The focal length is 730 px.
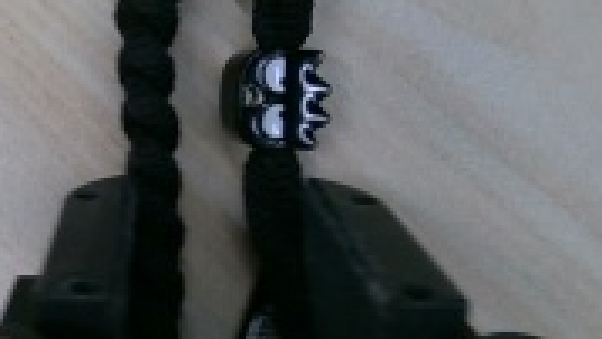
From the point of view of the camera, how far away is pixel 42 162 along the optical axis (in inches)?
4.11

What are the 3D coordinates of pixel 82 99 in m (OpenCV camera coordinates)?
(-0.032, -0.011, 0.105)

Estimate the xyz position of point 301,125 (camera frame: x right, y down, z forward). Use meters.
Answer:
(0.000, -0.006, 0.096)

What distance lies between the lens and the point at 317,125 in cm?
10.1

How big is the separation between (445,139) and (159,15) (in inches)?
1.89

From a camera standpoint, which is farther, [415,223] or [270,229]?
[415,223]

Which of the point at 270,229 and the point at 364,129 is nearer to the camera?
the point at 270,229

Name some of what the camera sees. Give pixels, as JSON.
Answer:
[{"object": "black bracelet", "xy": [216, 115]}]

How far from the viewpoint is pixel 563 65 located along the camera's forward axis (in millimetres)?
121

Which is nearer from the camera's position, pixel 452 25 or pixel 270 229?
pixel 270 229

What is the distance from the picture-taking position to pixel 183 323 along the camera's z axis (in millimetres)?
109

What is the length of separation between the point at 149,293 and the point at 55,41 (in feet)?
0.136

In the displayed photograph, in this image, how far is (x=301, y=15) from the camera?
0.353 feet

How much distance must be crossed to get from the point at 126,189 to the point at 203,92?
24 mm

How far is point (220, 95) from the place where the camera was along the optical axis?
0.104 metres

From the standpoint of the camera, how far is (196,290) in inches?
4.25

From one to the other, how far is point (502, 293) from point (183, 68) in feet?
0.195

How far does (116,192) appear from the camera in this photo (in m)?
0.087
